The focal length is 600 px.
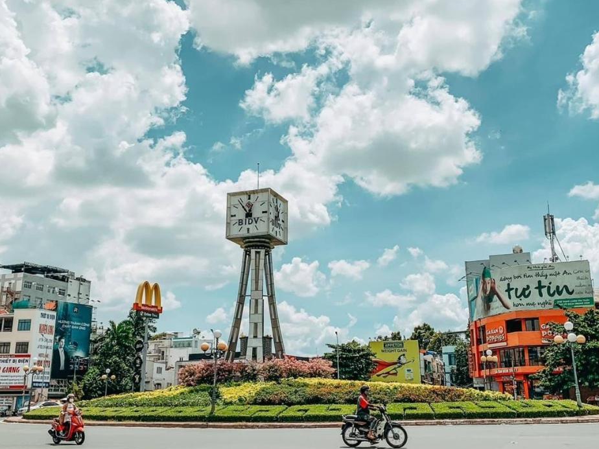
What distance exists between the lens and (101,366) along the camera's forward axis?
6250cm

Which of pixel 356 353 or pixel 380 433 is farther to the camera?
pixel 356 353

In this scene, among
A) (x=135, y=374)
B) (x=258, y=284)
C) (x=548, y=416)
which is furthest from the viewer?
(x=135, y=374)

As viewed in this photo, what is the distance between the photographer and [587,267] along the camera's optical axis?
59.4 meters

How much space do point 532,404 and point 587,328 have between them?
1612 cm

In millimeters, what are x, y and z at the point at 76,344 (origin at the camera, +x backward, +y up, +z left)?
(-67385, -13400, 24929)

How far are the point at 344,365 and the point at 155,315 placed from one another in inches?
908

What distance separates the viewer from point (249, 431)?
831 inches

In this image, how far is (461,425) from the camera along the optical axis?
2185 cm

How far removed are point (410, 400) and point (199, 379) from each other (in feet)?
48.2

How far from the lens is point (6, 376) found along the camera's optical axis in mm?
58527

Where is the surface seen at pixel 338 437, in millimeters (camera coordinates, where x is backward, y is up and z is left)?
(-18205, -6365, -1149)

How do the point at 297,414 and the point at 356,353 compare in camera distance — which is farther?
the point at 356,353

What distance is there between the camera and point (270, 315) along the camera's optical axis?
166 ft

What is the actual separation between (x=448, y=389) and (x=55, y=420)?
18.7 m

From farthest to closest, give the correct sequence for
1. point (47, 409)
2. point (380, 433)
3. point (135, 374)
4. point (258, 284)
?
point (135, 374) > point (258, 284) > point (47, 409) > point (380, 433)

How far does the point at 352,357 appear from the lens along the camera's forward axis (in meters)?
72.0

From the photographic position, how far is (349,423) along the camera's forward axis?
48.5 feet

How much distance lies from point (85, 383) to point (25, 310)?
9.93 metres

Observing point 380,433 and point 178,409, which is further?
point 178,409

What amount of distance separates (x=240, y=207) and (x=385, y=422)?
126 feet

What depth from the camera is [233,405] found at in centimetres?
2827

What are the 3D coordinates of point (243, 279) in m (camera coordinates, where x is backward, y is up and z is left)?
(-51.24, -4.66, 4.77)
